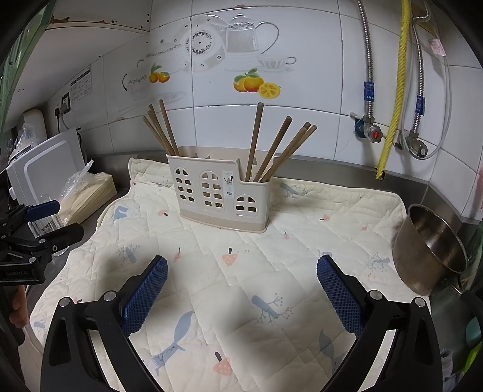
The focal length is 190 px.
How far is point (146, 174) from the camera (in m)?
0.457
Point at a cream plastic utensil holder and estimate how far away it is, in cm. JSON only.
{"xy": [212, 195], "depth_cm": 33.1}
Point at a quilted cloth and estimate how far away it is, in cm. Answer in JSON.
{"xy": [242, 314], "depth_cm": 21.6}
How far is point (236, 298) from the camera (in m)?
0.238
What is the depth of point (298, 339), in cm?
17.9
